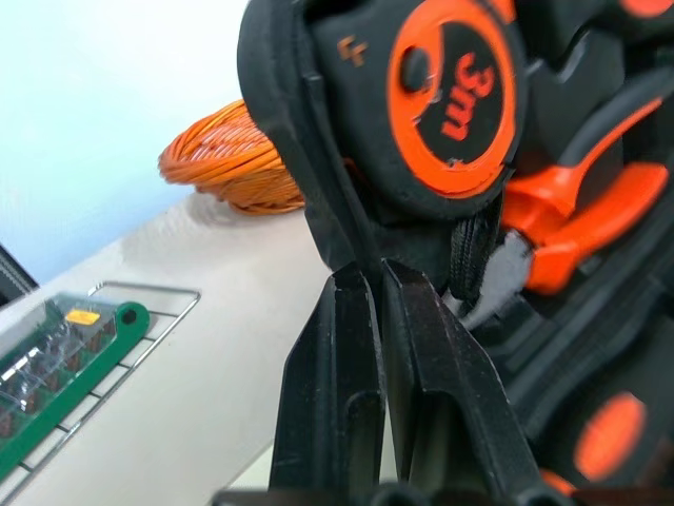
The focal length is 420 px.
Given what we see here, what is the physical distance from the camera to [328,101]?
0.08 m

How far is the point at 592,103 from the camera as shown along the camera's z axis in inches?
4.89

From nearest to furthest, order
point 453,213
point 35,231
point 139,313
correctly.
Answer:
point 453,213 < point 139,313 < point 35,231

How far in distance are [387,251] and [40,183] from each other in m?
0.50

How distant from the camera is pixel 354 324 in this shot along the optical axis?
0.227 feet

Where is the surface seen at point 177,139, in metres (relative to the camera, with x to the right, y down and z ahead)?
(-0.149, -0.107, 0.387)

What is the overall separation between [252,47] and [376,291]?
5.3cm

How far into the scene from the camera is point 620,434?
0.10m

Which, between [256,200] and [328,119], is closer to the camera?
[328,119]

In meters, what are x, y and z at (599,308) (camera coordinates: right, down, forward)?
(0.080, 0.016, 0.124)

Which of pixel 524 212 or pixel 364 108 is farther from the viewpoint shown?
pixel 524 212

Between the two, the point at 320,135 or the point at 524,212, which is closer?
the point at 320,135

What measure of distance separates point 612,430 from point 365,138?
0.10 meters

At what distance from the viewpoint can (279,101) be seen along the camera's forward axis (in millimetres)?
73

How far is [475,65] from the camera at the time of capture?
3.51 inches

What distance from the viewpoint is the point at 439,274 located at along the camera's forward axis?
114mm

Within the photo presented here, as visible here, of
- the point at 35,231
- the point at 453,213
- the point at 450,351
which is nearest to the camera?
the point at 450,351

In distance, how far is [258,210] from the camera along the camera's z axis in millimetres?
328

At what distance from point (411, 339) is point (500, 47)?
0.07m

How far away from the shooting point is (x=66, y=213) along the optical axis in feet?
1.54

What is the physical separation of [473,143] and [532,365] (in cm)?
6.2

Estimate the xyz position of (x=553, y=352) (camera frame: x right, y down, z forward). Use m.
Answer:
(0.061, 0.028, 0.117)
